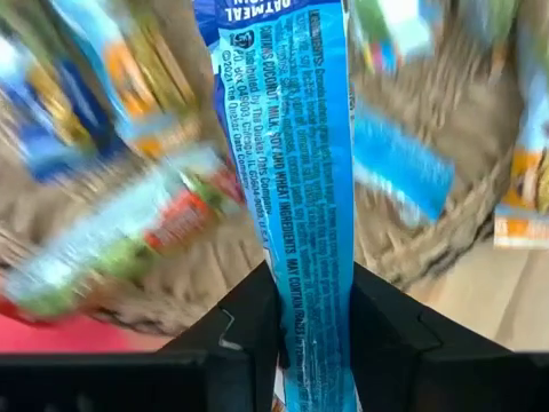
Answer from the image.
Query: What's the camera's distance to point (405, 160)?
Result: about 15.8 cm
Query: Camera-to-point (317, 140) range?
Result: about 7.5 cm
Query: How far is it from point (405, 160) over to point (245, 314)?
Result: about 11.4 cm
